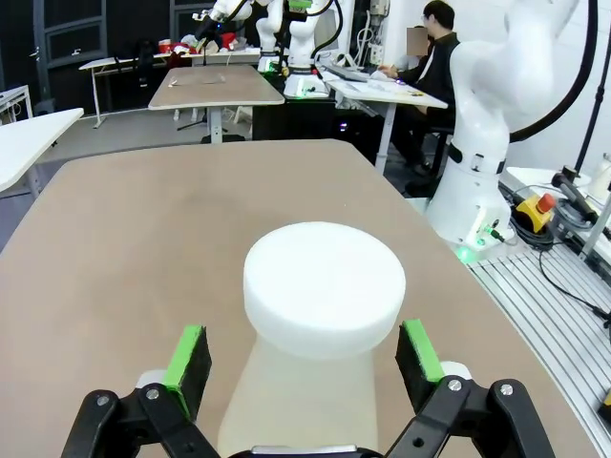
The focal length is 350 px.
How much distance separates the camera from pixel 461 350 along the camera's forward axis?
284 millimetres

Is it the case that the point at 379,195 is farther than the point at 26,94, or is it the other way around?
the point at 26,94

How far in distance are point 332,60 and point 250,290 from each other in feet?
8.133

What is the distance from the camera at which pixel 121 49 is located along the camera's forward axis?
327.0 cm

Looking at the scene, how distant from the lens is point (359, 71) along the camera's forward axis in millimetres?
2174

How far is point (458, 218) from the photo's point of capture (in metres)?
0.620

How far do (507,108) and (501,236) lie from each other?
0.275m

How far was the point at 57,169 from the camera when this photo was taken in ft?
7.881

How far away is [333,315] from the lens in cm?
9.2

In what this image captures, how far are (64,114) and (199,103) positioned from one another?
0.611m

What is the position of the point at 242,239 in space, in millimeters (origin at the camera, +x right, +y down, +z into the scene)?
(-71, 4, 401)

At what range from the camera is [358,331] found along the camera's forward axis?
91 mm

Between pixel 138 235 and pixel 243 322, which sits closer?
pixel 243 322

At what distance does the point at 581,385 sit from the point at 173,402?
0.584m

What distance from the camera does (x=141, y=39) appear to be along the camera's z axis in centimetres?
305.2

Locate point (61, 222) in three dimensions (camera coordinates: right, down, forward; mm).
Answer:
(-342, -19, 405)

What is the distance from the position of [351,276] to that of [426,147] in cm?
297.5

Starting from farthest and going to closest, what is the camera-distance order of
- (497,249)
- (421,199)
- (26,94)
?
(26,94)
(421,199)
(497,249)

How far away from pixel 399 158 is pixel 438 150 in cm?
51.0

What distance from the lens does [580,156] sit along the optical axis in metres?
1.011

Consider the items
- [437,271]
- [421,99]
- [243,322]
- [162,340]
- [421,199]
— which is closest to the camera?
[162,340]

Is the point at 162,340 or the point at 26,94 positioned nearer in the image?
the point at 162,340

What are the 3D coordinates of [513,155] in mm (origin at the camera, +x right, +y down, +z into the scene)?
(1700, -660, 2405)
